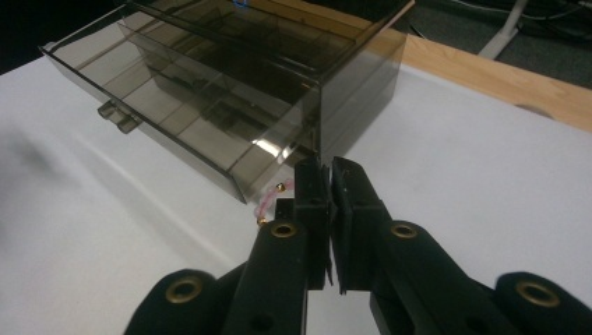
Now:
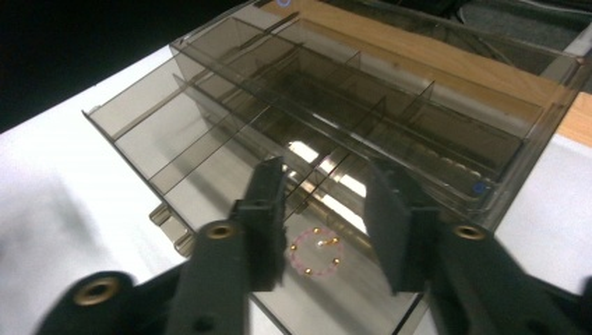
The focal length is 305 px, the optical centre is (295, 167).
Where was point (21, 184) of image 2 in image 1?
out of view
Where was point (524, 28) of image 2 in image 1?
[457, 24]
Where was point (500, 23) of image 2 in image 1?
[437, 19]
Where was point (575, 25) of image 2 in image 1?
[499, 23]
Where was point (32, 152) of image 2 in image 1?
out of view
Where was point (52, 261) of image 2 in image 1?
[14, 186]
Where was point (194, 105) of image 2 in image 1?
[138, 52]
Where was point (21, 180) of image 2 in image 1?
out of view
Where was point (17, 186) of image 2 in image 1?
out of view
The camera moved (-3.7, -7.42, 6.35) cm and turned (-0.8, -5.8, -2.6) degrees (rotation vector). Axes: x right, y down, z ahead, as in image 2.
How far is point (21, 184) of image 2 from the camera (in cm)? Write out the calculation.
In image 1: out of view, so can't triangulate
Estimated depth ≈ 30.1 cm
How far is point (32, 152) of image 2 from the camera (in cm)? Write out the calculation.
In image 1: out of view, so can't triangulate
Estimated depth ≈ 32.7 cm
